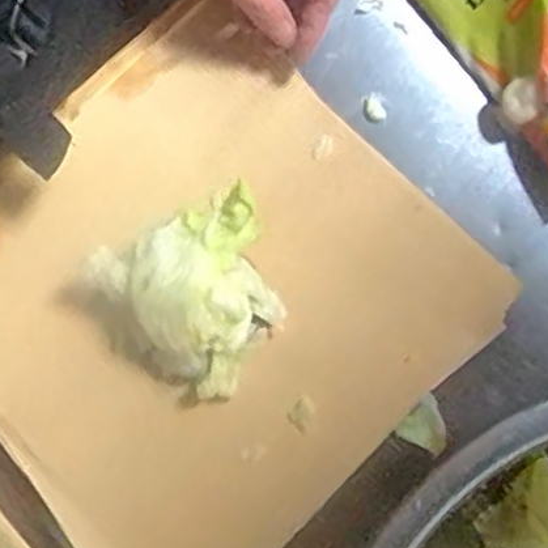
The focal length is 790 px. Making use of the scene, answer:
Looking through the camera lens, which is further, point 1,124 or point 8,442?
point 8,442

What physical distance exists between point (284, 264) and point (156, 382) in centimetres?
11.5

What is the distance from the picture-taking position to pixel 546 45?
0.486 meters

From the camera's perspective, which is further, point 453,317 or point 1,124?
point 453,317

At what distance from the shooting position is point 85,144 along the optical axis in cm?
54.6

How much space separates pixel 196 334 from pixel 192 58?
20.7 centimetres

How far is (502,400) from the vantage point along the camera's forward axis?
0.521 meters

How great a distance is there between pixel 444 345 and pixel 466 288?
0.040 m

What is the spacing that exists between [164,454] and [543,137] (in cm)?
32.0

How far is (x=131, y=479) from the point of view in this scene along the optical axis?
1.714ft

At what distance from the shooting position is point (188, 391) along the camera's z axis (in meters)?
0.527

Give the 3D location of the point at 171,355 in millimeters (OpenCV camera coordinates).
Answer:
(-62, 49, 487)

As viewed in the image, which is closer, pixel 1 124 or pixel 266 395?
pixel 1 124

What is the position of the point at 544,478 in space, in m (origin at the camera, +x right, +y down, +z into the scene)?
(0.154, 0.115, 0.451)

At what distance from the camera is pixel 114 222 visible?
1.783 ft

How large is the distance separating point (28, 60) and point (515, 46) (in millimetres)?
309

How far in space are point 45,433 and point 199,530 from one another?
0.386 feet

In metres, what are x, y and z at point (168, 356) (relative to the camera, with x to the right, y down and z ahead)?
(-0.065, 0.050, 0.493)

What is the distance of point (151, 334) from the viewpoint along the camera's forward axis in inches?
18.93

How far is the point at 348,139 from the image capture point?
1.735 ft

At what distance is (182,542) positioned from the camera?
511 mm
